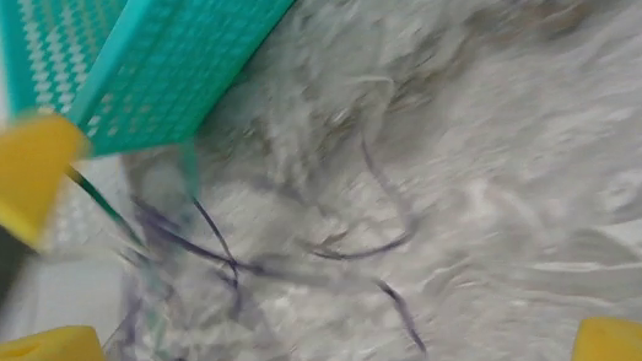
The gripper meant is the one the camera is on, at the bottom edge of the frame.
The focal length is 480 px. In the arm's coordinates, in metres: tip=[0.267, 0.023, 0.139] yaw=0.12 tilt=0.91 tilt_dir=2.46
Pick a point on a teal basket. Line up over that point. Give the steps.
Teal basket: pixel (147, 4)
Going straight down, the gripper lands at: (554, 287)
Gap right in the image ~ -0.121 m
Gap up in the image ~ 0.121 m
Image right, in the arm's axes = (cos(yaw), sin(yaw)) = (cos(0.12), sin(0.12)) = (0.993, 0.120)
Image up, in the arm's axes = (-sin(yaw), cos(yaw)) = (-0.120, 0.993)
Move = gap right * image right + gap up * image up = -0.121 * (0.993, 0.120) + 0.121 * (-0.120, 0.993) = (-0.135, 0.106) m
Goal = tip + move = (0.267, 0.023) + (-0.135, 0.106) = (0.132, 0.129) m
Distance to move = sqrt((-0.135)**2 + 0.106**2) = 0.172 m
Lined up before moving (within 0.02 m)? 0.172 >= 0.02, so no
